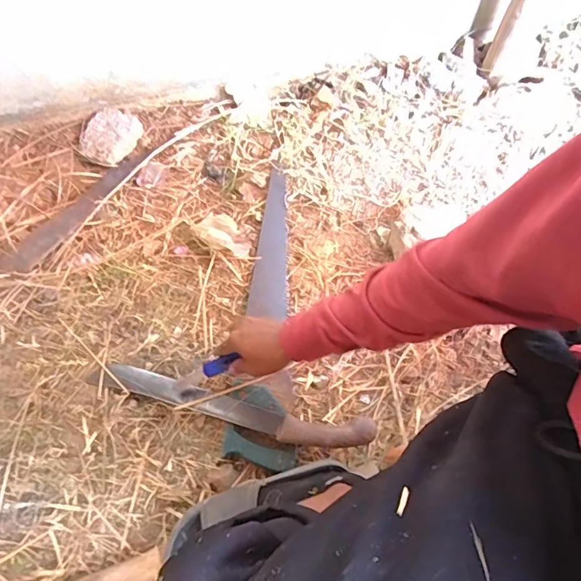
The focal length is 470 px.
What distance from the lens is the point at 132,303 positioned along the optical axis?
2.401ft

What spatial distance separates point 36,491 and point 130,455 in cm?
12.6

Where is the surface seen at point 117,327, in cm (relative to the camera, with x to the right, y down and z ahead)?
(-26.3, 5.5, 71.4)

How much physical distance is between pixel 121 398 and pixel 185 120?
1.749 feet

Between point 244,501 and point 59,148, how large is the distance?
702 millimetres

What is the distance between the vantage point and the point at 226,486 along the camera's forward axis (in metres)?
0.653

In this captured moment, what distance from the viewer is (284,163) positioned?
0.833 metres

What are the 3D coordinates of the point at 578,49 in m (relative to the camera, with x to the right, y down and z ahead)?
(0.658, -0.551, 1.074)

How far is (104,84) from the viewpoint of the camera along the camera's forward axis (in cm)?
83.9

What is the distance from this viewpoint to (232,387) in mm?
686

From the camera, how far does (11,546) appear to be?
0.608m

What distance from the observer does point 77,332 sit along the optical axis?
27.72 inches

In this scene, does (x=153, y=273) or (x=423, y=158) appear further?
(x=423, y=158)

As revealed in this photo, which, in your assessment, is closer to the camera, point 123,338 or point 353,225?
point 123,338

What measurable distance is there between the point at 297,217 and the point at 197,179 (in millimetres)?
197

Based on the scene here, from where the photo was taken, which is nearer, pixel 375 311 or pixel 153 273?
pixel 375 311

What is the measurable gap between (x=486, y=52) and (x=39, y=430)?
114.1cm

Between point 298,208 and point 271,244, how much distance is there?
0.278 feet

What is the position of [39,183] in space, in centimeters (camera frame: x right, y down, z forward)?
(-44.1, -18.7, 82.7)

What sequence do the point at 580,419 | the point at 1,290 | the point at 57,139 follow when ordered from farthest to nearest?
the point at 57,139
the point at 1,290
the point at 580,419

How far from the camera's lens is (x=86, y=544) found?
61.2cm

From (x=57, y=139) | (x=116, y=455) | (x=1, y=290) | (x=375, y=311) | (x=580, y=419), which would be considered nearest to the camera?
(x=580, y=419)

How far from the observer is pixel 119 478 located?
645 mm
